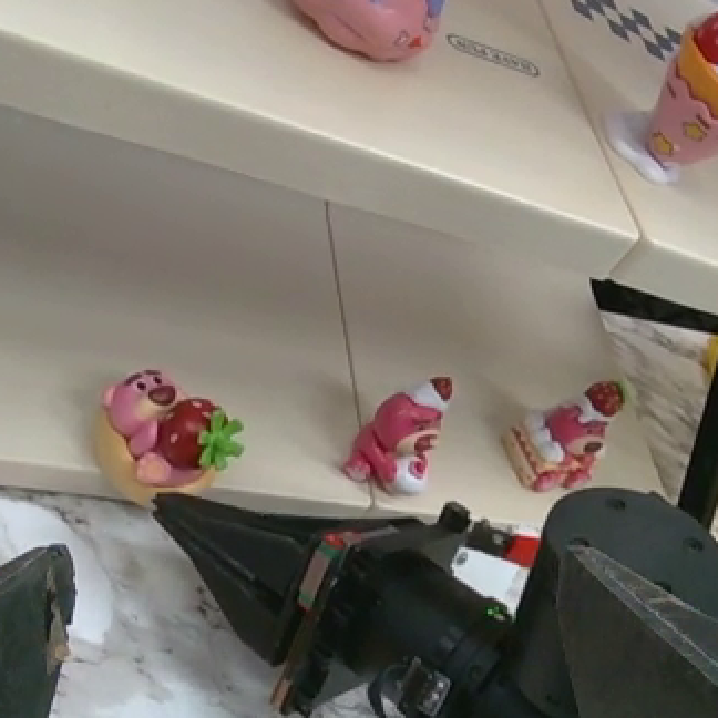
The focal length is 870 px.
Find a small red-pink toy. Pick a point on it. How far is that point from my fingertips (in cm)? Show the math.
Where the fingertips would meet: at (312, 572), depth ~ 14.9 cm
Small red-pink toy: at (391, 450), depth ~ 44.9 cm
Ahead = object depth - fingertip depth = 44.9 - 14.9 = 30.0 cm
Right of the fingertips ~ 2.8 cm
Down from the fingertips ~ -2.5 cm
Distance = sqrt(ahead**2 + right**2 + down**2) = sqrt(30.0**2 + 2.8**2 + (-2.5)**2) = 30.2 cm
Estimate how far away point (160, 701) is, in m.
0.385
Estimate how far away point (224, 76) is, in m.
0.248
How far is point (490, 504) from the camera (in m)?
0.503
